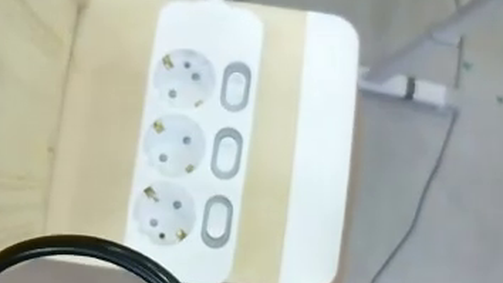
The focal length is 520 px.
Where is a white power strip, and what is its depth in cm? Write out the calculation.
Location: (195, 142)
Endpoints: (143, 133), (249, 148)
Span in pixels = sqrt((249 - 143)**2 + (148 - 133)**2) = 107 px
Real span ~ 6.6 cm
Distance = focal length * real span / span in pixels = 520 * 6.6 / 107 = 32.1 cm
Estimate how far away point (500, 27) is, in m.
1.269
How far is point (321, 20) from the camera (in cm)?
35.4
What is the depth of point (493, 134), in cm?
126.8
